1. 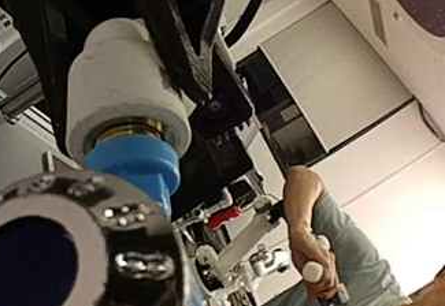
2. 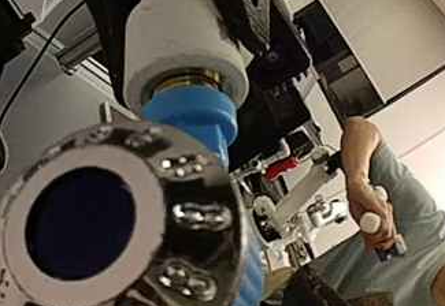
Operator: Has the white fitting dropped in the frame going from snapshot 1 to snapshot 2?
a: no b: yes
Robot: a
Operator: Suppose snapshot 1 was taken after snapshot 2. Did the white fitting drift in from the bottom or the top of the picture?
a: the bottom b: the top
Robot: b
